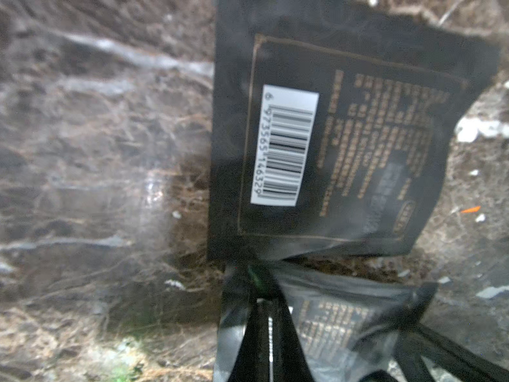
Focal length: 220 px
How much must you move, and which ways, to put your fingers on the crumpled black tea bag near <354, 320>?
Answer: It needs 0.039 meters right, 0.011 meters down and 0.004 meters forward.
